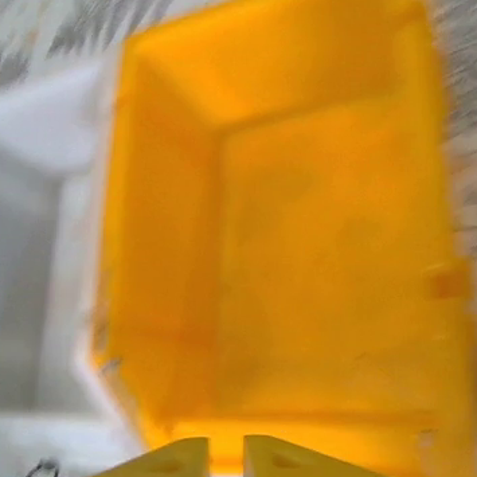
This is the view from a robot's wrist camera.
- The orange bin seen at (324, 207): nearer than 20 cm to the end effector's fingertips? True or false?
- True.
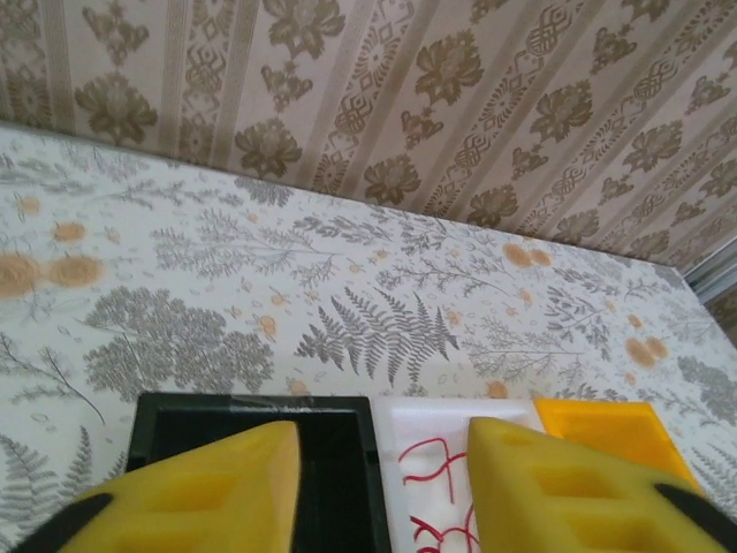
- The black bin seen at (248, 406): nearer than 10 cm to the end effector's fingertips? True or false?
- False.
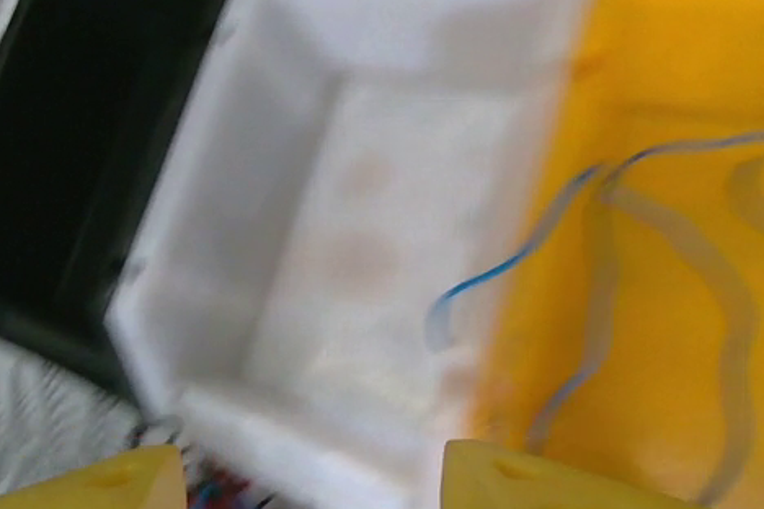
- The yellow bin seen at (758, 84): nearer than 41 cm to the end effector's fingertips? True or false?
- True.
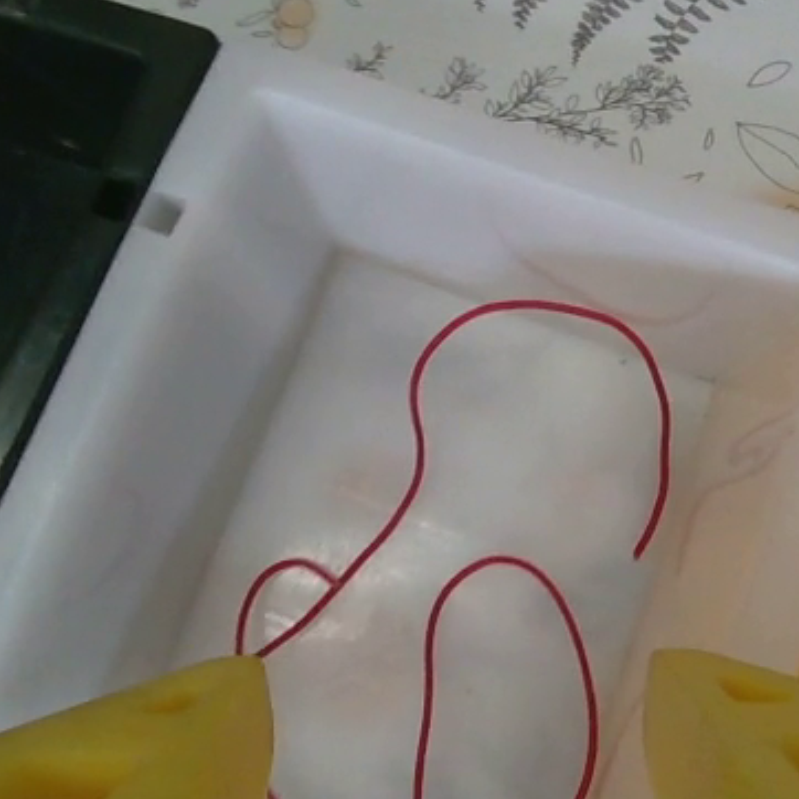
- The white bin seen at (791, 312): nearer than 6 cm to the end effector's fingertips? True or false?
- False.
